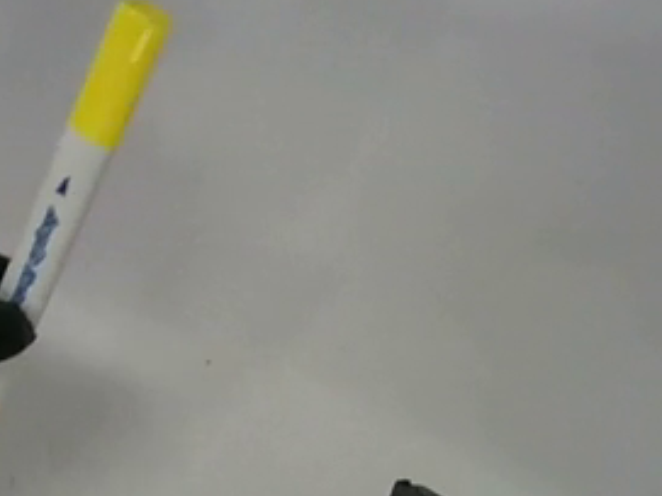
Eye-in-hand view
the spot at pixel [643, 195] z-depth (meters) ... 0.26
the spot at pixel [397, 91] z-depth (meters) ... 0.31
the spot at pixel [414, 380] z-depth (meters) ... 0.28
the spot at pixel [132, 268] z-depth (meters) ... 0.34
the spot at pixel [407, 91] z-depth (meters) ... 0.31
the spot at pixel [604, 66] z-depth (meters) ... 0.28
